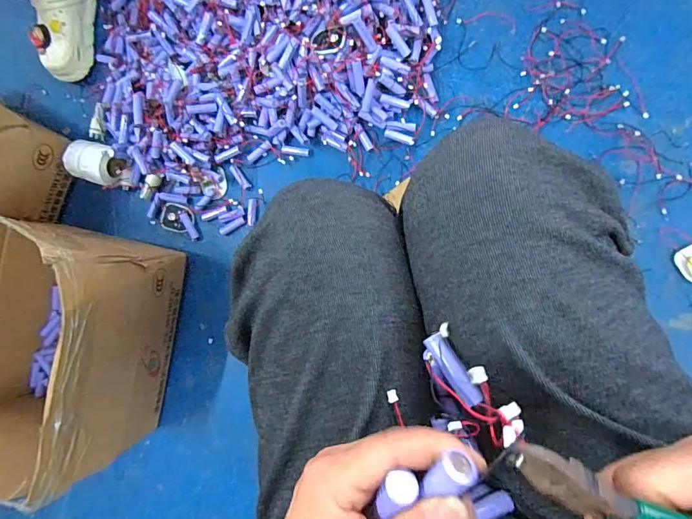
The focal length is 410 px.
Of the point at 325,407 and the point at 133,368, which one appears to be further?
the point at 133,368

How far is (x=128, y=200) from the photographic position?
2.542 feet

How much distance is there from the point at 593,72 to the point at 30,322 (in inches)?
41.57

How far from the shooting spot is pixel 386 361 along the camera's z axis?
0.856 ft

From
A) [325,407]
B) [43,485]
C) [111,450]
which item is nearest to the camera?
[325,407]

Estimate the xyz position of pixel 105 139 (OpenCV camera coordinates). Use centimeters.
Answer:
(-45.9, -22.9, 77.7)

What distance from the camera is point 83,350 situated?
531 mm

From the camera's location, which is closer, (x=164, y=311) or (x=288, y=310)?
(x=288, y=310)

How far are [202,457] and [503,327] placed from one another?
0.715m

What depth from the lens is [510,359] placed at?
234mm

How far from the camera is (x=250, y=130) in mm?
715

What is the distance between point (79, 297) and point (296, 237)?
40.7cm

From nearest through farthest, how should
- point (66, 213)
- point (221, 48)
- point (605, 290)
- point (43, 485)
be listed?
point (605, 290) → point (43, 485) → point (221, 48) → point (66, 213)

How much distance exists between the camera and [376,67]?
63.8 centimetres

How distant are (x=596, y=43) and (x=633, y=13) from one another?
0.220 feet

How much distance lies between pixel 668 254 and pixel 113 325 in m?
0.824

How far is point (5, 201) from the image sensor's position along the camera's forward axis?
681mm

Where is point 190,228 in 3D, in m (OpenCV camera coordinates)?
(-0.285, -0.056, 0.748)

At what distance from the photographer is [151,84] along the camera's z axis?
717 mm

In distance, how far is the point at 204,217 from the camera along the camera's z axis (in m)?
0.744

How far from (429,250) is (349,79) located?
0.483 m

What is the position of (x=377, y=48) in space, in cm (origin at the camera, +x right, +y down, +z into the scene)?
(4.9, -33.0, 63.5)
